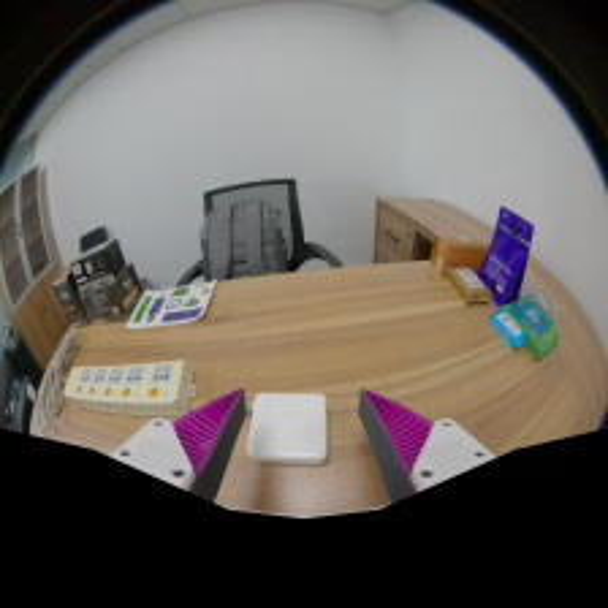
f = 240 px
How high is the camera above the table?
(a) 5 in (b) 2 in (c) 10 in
(c) 10 in
